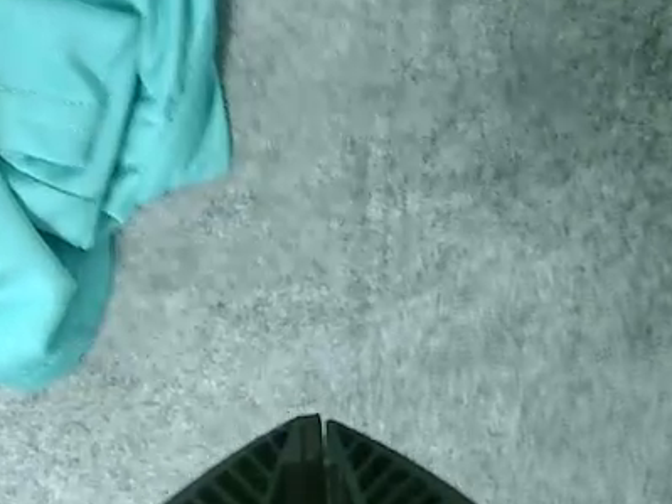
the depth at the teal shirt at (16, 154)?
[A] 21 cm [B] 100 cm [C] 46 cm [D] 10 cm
A

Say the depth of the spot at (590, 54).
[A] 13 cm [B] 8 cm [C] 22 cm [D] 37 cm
C

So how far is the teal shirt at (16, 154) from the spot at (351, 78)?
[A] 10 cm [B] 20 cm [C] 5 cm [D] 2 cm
A

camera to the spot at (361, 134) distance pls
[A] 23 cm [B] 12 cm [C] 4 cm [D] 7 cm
A

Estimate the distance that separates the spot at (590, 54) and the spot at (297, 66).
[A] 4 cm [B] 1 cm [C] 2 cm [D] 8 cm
D

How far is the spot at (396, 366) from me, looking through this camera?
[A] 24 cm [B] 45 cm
A

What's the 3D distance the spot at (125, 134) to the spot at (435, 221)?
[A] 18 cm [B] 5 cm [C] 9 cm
C

